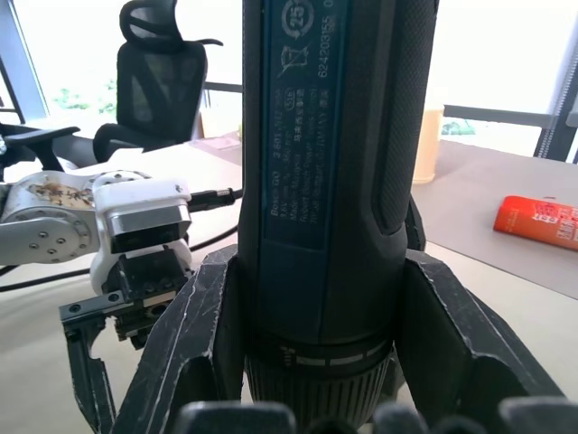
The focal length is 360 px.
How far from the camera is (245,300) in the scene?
0.262ft

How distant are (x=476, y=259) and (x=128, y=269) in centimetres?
32.0

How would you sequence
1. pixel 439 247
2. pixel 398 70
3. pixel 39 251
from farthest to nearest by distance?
pixel 439 247
pixel 39 251
pixel 398 70

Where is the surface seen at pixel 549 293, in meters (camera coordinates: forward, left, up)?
(0.304, -0.226, -0.068)

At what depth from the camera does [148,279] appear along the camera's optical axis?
7.40 inches

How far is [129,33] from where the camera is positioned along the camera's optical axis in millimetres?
1258

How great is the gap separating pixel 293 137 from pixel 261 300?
35 millimetres

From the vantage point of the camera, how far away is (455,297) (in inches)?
2.60

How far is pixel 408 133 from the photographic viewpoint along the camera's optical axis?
6.5 cm

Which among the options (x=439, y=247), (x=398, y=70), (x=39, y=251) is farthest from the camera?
(x=439, y=247)

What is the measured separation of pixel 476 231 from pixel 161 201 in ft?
1.175

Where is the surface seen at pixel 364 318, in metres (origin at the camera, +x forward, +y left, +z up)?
(0.073, -0.016, -0.021)

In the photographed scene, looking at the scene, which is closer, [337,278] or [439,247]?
[337,278]

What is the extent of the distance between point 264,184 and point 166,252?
0.149 m

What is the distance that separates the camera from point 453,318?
6.1 cm

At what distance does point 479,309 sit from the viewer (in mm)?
64

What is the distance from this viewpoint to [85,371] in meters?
0.148

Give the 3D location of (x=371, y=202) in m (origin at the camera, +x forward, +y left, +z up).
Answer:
(0.065, -0.015, 0.002)

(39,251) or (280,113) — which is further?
(39,251)

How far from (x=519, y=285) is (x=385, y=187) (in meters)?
0.321

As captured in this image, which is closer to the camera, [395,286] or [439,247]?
[395,286]

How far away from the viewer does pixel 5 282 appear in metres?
0.331
